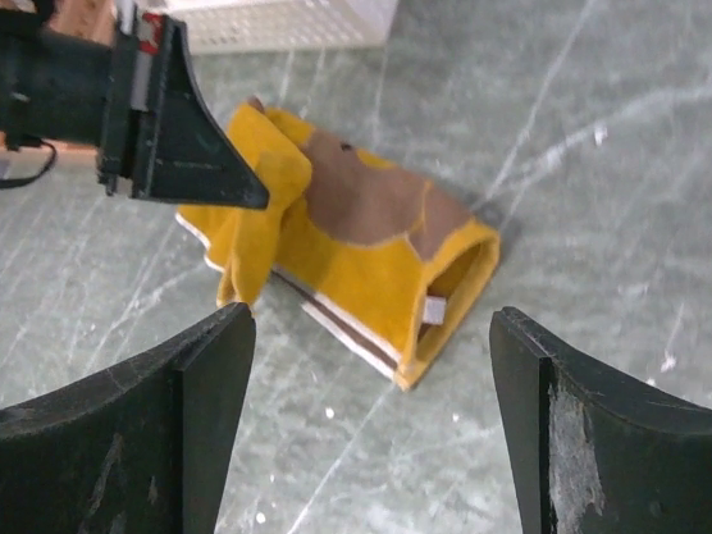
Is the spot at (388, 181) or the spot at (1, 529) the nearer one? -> Pretty sure it's the spot at (1, 529).
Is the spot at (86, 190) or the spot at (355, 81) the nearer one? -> Pretty sure it's the spot at (355, 81).
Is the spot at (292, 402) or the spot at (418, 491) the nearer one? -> Pretty sure it's the spot at (418, 491).
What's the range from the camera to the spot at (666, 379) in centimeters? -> It's roughly 29.6cm from the lens.
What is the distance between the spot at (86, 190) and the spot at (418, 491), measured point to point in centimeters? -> It comes to 51.6cm.
